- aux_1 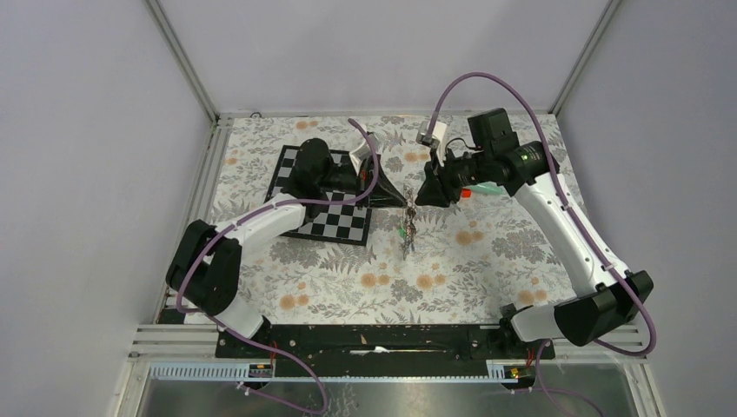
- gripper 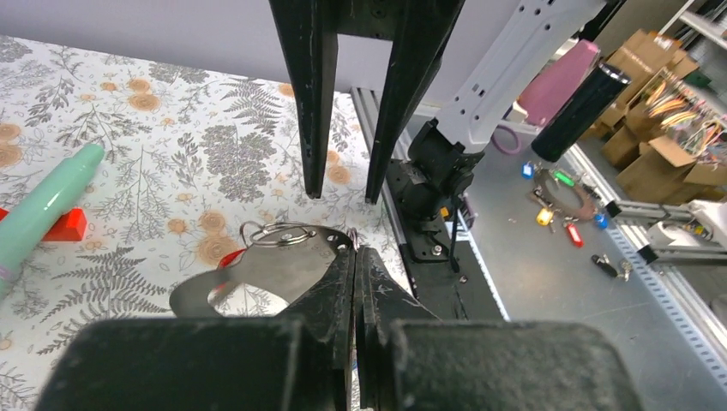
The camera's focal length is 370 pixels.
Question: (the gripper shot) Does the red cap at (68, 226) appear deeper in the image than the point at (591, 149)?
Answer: No.

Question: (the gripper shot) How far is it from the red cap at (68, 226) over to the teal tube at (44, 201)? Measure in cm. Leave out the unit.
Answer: 3.2

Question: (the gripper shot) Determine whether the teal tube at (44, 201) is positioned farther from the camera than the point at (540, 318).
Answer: No.

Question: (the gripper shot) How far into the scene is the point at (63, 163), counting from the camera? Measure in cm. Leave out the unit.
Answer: 39.0

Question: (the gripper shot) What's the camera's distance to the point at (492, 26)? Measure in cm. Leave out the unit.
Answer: 71.7

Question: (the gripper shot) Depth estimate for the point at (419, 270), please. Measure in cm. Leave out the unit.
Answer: 49.8

